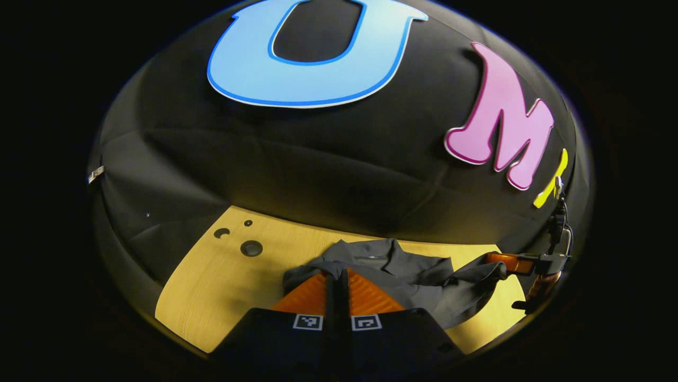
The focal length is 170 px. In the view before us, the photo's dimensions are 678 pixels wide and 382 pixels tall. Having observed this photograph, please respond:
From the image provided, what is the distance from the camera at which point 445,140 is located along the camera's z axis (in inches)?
8.12

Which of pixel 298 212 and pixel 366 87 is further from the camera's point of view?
pixel 298 212

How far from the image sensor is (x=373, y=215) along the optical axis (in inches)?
14.29

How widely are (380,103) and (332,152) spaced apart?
110mm

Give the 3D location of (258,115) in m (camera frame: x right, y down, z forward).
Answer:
(-0.125, -0.139, 0.216)

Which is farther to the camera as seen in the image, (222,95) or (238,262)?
(238,262)

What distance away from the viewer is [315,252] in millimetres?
372

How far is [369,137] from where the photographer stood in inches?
8.99

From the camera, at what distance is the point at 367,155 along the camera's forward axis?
0.251 metres

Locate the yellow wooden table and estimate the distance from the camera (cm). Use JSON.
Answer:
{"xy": [222, 287], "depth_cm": 22.4}

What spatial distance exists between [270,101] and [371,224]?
1.161ft

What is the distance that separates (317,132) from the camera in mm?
233

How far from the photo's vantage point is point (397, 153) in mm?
240

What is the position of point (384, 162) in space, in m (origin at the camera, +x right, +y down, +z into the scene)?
(0.072, -0.058, 0.256)

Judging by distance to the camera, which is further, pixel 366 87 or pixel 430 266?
pixel 430 266

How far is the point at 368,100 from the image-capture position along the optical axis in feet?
0.622

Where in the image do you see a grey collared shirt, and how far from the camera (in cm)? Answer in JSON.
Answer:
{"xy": [408, 267], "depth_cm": 35.4}

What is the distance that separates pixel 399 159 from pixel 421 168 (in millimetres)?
43

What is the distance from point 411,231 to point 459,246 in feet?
0.845
